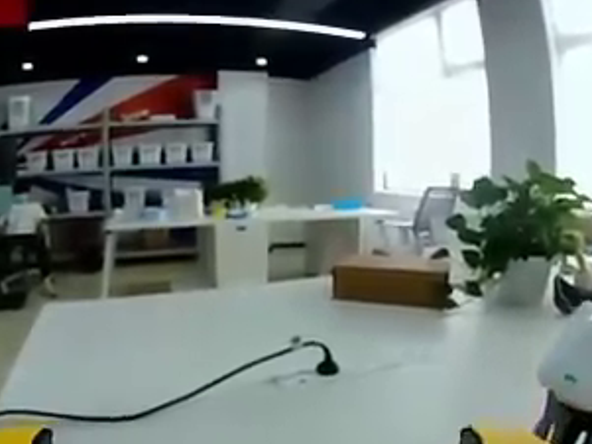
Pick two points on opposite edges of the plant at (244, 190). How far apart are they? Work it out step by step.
Real size ≈ 50.1 cm
Opposite edges: (207, 196), (265, 188)
Size in pixels = √((265 − 207)² + (196 − 188)²) = 59 px
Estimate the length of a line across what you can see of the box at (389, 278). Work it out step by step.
Real size ≈ 28.3 cm
Opposite edges: (332, 273), (448, 285)
Size in pixels = √((448 − 332)² + (285 − 273)²) = 117 px
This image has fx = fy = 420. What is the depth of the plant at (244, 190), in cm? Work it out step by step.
Depth = focal length × real size / size in pixels = 420 × 50.1 / 59 = 356.6 cm
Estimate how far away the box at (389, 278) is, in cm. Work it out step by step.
Depth = focal length × real size / size in pixels = 420 × 28.3 / 117 = 101.6 cm
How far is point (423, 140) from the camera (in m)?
3.922
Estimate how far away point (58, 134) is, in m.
4.853
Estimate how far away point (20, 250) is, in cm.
419.0
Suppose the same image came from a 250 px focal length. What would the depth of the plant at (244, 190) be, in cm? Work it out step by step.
Depth = focal length × real size / size in pixels = 250 × 50.1 / 59 = 212.3 cm
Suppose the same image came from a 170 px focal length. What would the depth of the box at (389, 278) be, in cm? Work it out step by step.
Depth = focal length × real size / size in pixels = 170 × 28.3 / 117 = 41.1 cm
